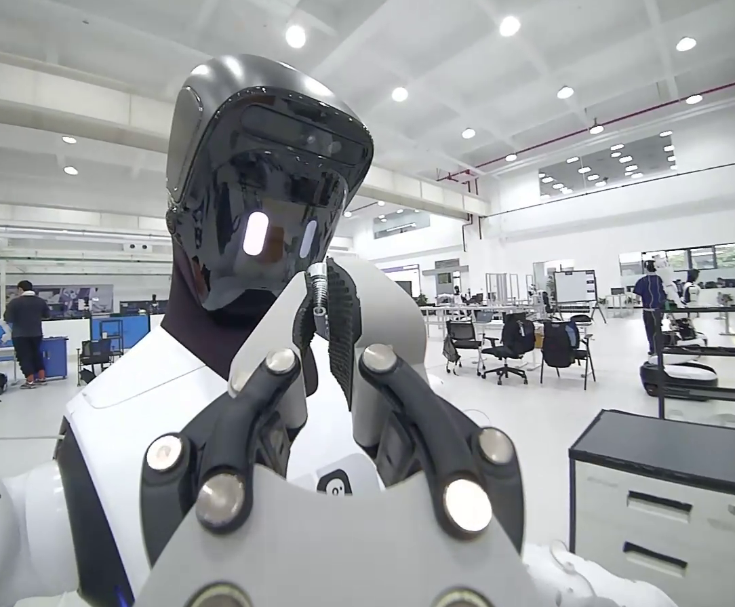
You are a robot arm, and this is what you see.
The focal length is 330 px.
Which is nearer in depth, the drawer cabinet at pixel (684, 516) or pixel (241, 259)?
pixel (241, 259)
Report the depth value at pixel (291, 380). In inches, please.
3.4 inches
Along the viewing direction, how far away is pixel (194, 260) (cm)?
27.7 centimetres
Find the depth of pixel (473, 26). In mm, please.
3288 millimetres
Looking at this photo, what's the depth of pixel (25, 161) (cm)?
402.8 centimetres
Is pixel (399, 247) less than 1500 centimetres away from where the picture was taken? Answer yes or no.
yes
